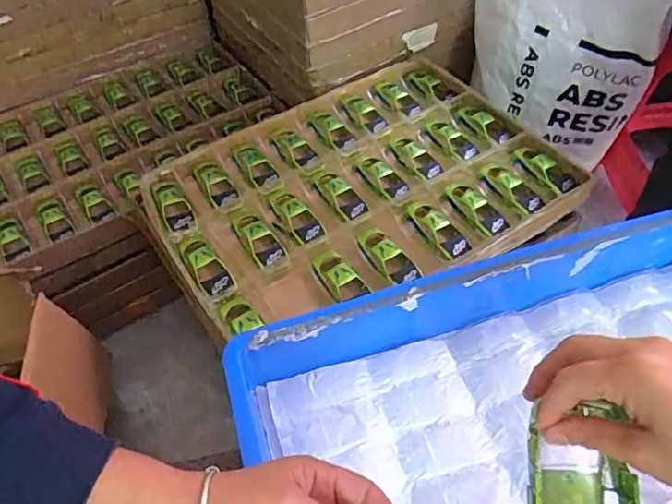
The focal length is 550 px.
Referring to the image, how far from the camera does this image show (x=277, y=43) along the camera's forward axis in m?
1.103

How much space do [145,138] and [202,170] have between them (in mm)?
289

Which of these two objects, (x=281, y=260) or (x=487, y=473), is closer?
(x=487, y=473)

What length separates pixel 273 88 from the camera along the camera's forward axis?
1266 mm

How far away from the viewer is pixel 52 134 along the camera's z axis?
3.813 ft

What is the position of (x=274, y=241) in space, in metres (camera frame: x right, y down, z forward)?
(-0.095, -0.016, 0.849)

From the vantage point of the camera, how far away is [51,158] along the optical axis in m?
1.109

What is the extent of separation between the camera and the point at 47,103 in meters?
1.237

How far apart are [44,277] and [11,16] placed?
0.560 m

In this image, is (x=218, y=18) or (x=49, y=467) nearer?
(x=49, y=467)

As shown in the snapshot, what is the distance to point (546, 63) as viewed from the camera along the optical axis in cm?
104.0

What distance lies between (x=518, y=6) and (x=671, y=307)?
675 millimetres

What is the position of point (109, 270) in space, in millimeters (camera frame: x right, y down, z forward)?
(-432, 34, 1047)

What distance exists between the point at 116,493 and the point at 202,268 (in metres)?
0.526

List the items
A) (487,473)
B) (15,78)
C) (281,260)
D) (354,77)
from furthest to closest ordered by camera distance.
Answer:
(15,78), (354,77), (281,260), (487,473)

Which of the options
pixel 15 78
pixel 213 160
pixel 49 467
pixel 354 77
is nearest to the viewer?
pixel 49 467

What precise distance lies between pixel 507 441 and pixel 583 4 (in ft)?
2.708

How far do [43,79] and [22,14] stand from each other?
150 millimetres

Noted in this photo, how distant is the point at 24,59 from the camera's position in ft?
3.891

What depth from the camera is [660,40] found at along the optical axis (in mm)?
945

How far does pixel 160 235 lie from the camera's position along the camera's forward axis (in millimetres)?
871

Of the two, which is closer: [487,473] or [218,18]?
[487,473]

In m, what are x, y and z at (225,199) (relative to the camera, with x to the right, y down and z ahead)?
(-0.184, -0.087, 0.917)
